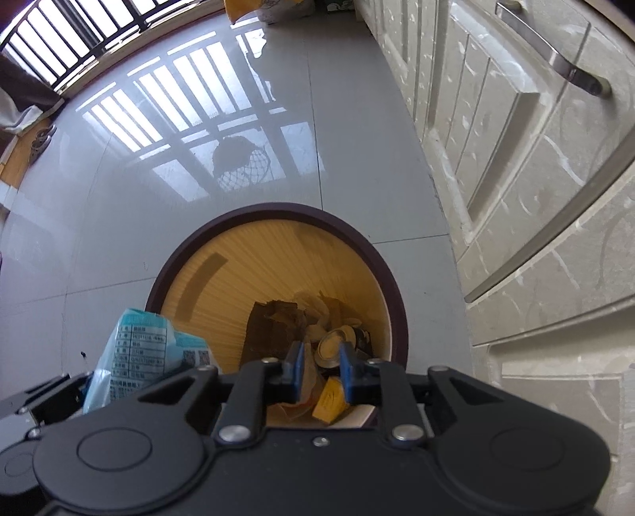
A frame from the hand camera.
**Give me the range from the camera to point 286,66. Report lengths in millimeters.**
I'd say 747 mm.

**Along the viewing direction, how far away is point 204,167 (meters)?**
Approximately 0.664 m.

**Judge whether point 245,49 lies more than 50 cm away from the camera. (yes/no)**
yes

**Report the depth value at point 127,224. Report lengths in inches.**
That's 26.1 in.

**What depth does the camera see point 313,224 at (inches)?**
I'd say 10.4 in.

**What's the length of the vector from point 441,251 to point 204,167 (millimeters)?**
Around 583 mm.

